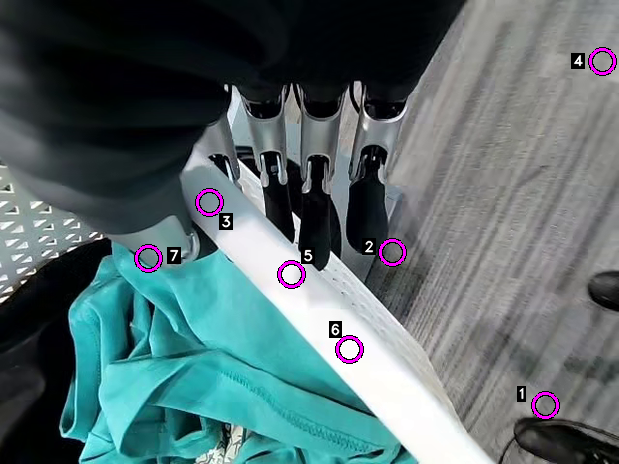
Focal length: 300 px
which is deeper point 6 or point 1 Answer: point 1
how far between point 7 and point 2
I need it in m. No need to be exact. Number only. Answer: 0.62
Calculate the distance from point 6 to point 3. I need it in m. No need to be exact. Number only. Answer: 0.07
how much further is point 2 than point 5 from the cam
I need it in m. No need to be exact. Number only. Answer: 0.56
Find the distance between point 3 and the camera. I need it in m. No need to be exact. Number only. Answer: 0.10
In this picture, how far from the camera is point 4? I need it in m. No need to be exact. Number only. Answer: 0.54
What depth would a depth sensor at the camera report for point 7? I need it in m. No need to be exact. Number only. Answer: 0.09
